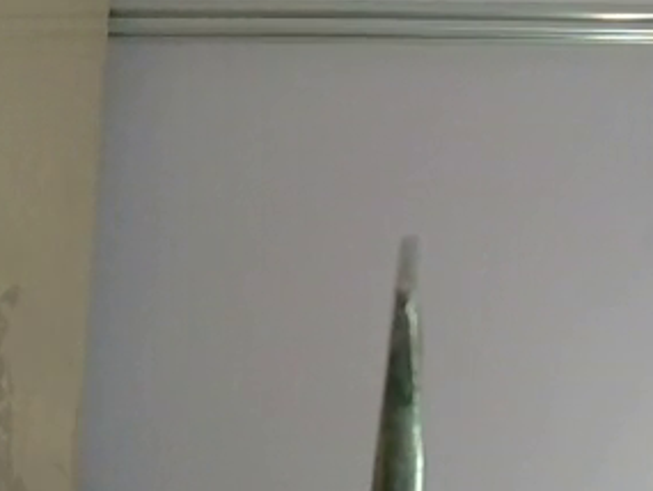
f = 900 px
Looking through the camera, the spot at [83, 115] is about 74.5 cm away.
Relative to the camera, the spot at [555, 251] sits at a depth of 82.9 cm.
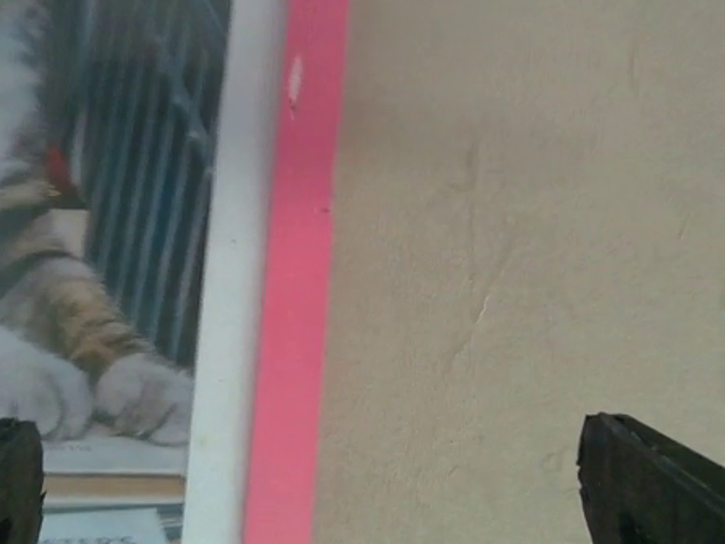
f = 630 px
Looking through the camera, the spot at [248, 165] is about 21.7 cm away.
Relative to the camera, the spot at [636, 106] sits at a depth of 24.8 cm.
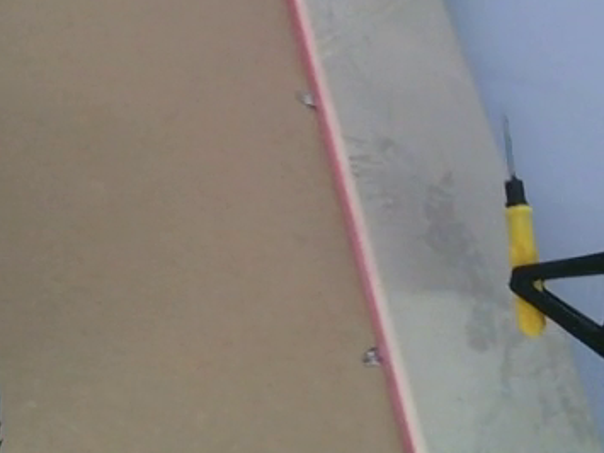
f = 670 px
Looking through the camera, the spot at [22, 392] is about 23.6 cm away.
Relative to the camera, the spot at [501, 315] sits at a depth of 60.0 cm.
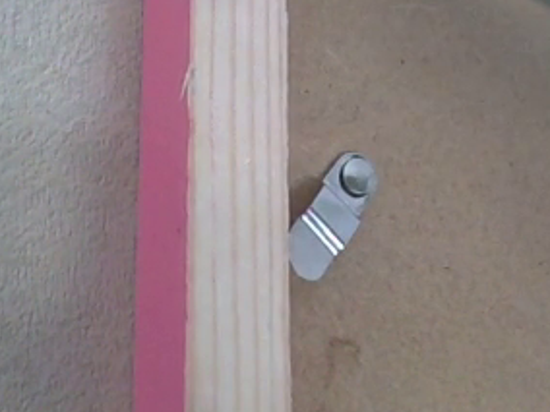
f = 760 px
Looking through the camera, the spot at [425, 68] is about 12.5 cm away.
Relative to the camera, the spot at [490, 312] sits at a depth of 12.1 cm.
